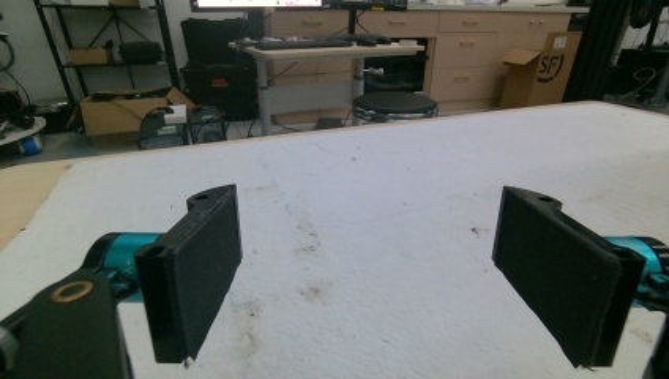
camera to point [19, 86] longer than camera to point [429, 209]? True or false? -> true
Give the depth of point [30, 30] relative to the camera. Tell me briefly. -> Roughly 237.7 cm from the viewpoint.
Estimate how far from the lens point [589, 255] is. Tell me briefly. -> Roughly 6.8 cm from the viewpoint.
depth check: point [253, 76] vs point [633, 357], which is farther
Tell me briefly. -> Point [253, 76] sits farther back.
What depth does the camera see point [202, 176] at? Tell me briefly. -> Looks like 32.4 cm.
